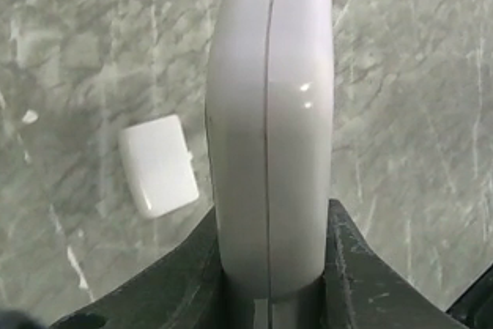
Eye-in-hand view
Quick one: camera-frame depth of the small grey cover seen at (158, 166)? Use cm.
32 cm

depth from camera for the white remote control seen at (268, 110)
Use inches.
3 in

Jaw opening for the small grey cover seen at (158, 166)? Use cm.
4 cm

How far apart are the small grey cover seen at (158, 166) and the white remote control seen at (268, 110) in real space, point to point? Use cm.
26 cm

